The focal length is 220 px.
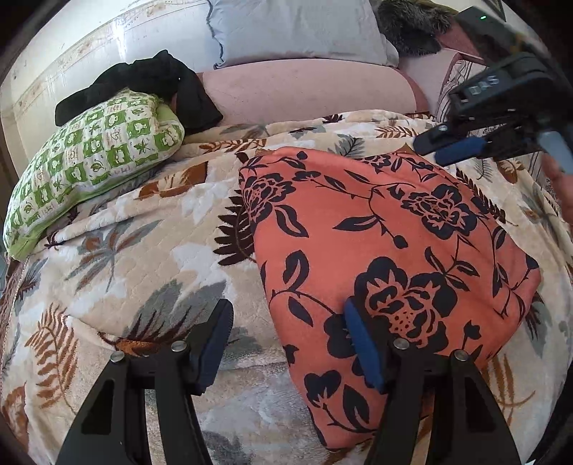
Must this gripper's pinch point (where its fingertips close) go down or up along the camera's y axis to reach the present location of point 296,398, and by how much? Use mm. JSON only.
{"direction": "down", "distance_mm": 63}

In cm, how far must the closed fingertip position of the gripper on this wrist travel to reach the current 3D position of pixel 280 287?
1.0

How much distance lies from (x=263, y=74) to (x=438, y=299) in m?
0.57

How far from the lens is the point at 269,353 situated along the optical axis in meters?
0.14

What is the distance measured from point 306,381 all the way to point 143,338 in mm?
143

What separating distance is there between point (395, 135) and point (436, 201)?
0.37m

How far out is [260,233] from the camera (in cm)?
16.6

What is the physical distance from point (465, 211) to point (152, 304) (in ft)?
1.00

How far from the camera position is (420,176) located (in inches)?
8.02

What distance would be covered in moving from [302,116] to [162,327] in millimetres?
525

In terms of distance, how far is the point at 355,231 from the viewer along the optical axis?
0.14 meters

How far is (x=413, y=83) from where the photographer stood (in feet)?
1.68

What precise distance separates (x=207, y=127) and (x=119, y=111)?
20.7cm

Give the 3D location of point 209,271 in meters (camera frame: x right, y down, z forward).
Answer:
(-0.073, 0.025, 0.201)

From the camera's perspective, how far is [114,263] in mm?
211

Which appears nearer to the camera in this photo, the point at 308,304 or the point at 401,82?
the point at 308,304

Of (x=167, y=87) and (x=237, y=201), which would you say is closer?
(x=237, y=201)

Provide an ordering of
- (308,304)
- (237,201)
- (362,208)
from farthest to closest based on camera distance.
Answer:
(237,201)
(362,208)
(308,304)

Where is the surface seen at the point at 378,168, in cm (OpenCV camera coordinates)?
(11.1, -9.2, 23.4)

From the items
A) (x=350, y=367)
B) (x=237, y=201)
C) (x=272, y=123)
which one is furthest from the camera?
(x=272, y=123)

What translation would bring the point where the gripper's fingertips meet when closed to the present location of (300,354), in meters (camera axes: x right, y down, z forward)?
(0.008, 0.023, -0.023)

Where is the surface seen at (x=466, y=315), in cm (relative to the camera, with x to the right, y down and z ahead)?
(10.6, 4.1, 9.1)

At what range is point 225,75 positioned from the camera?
41.3 cm

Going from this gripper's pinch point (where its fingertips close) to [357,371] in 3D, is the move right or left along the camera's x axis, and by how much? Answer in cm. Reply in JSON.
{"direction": "right", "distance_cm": 3.4}

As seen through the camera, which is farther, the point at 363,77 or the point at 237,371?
the point at 363,77

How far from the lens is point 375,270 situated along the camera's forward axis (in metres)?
0.12

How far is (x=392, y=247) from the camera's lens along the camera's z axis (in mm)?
131
